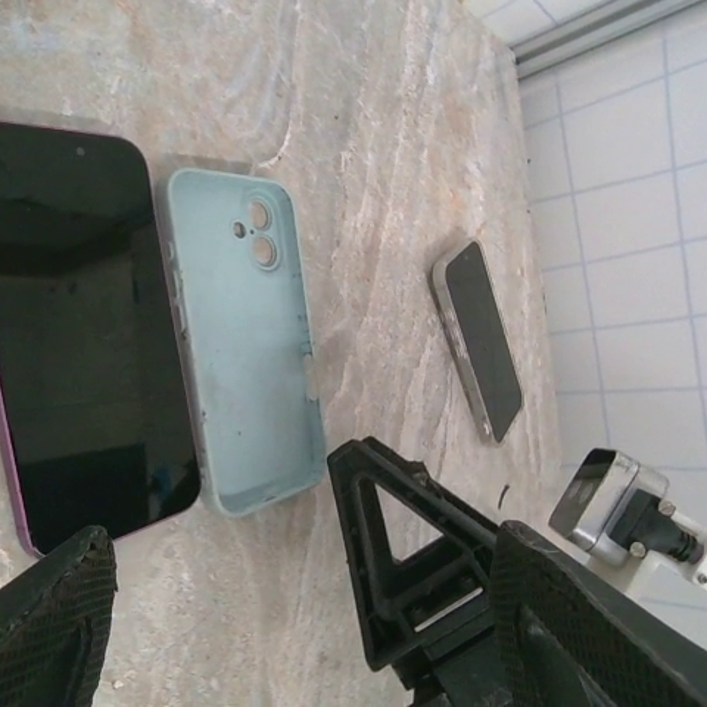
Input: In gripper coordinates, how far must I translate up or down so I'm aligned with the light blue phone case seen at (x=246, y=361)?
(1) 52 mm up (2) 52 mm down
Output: 2
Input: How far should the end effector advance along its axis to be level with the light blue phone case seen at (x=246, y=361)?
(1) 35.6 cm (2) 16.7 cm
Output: 2
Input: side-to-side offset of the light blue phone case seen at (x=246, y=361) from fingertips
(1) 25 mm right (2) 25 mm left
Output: 2
